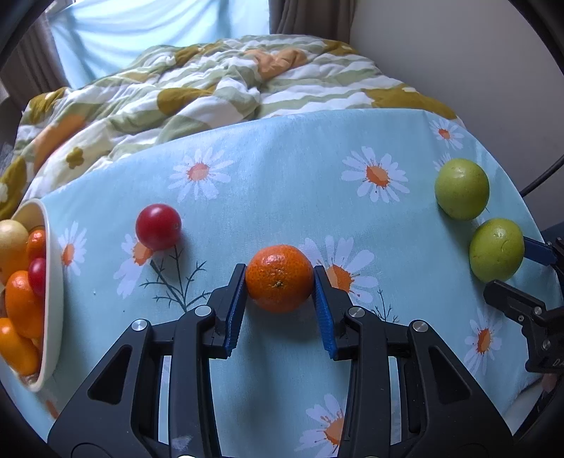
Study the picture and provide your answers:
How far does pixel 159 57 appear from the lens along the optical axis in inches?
25.59

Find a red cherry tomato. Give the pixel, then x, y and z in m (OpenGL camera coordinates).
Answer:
[158, 226], at (-0.075, -0.007, -0.118)

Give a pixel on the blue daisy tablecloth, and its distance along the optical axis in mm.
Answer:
(282, 183), 160 mm

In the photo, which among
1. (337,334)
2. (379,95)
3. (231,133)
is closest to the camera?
(337,334)

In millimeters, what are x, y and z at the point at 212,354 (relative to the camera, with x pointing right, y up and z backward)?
(-26, -52, -67)

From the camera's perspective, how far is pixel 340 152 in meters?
0.18

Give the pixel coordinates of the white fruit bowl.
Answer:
(53, 282)

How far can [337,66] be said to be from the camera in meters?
0.61

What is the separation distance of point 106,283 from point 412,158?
287 millimetres

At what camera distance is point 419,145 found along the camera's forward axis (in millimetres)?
191

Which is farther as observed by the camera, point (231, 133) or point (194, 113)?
point (194, 113)

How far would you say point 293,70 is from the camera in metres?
0.60

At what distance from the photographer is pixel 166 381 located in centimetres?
9.2

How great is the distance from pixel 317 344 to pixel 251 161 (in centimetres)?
14.1

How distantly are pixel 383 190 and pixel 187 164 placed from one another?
0.16 meters

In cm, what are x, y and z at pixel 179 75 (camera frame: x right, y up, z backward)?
(-37.7, 52.0, -62.2)

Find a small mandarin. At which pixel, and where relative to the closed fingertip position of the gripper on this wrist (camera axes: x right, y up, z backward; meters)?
(279,278), offset (-0.001, 0.005, 0.029)

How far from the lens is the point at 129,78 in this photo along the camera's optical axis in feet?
1.73

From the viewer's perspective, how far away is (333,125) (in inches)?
7.68

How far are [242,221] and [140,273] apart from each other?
0.272 ft

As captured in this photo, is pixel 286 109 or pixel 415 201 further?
pixel 286 109
